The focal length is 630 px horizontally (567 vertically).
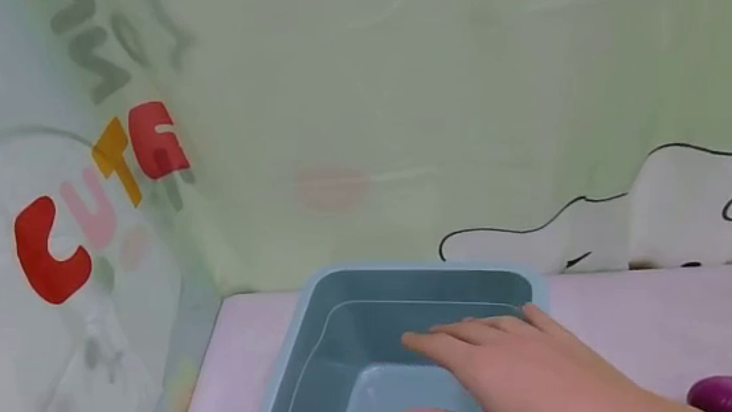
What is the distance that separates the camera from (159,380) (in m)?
0.68

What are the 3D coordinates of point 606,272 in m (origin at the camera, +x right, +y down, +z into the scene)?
(0.286, 0.093, 0.817)

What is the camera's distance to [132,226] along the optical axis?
2.161 feet

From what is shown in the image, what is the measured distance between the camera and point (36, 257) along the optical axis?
51.8 centimetres

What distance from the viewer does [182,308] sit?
2.482 feet

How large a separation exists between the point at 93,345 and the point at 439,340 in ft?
1.17

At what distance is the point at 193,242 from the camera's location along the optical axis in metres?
0.80

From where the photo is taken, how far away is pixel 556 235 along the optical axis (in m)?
0.79

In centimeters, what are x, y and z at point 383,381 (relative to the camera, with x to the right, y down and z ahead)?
(2.2, 22.7, 73.5)

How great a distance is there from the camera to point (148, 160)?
0.72 metres

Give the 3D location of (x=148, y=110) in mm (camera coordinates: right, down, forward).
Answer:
(-237, -116, 689)

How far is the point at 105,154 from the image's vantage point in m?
0.63

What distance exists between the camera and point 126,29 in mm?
614
